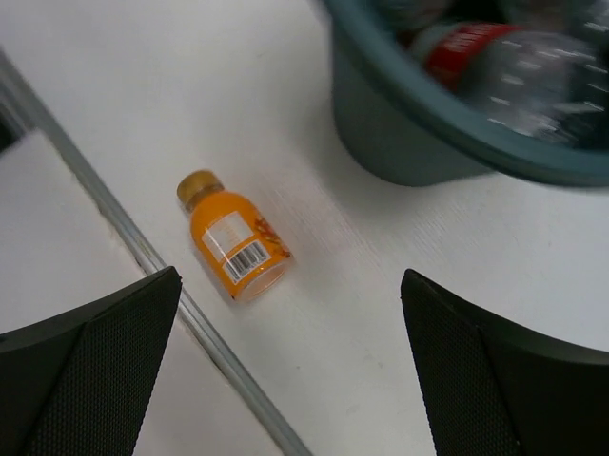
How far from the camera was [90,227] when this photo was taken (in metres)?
0.365

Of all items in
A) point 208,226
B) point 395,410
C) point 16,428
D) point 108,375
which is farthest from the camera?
point 395,410

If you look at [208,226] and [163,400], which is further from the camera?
[163,400]

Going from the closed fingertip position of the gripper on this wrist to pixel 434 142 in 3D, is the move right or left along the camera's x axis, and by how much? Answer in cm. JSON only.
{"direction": "right", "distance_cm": 7.0}

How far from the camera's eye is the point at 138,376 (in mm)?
114

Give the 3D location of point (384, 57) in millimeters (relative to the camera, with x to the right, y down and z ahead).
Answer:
(26, -58, 123)

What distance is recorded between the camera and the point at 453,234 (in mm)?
365

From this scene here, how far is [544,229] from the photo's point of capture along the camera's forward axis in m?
0.364

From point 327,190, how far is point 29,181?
0.973 feet

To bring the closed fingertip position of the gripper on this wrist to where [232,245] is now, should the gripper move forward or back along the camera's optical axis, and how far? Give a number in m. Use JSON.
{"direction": "forward", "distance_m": 0.149}

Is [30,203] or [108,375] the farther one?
[30,203]

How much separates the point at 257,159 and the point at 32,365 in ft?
1.030

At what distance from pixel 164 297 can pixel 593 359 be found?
0.402 feet

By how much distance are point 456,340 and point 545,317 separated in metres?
0.338

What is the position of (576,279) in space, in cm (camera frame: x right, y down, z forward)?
(26.7, 4.5, 36.2)

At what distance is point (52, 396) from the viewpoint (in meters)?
0.076

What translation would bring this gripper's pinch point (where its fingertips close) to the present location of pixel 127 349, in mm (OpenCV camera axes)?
(-45, 17, -42)

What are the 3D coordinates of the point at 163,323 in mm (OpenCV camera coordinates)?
(-51, 32, 133)

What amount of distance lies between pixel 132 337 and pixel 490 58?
201 millimetres

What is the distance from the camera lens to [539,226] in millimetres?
364

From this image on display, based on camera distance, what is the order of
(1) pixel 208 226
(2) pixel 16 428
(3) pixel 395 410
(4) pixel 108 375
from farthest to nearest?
(3) pixel 395 410
(1) pixel 208 226
(4) pixel 108 375
(2) pixel 16 428

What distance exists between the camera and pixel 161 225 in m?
0.369

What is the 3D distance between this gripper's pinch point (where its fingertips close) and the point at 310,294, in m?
0.220

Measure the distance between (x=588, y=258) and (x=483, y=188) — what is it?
124 millimetres

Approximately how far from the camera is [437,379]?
0.108 m

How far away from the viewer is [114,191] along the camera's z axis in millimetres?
369
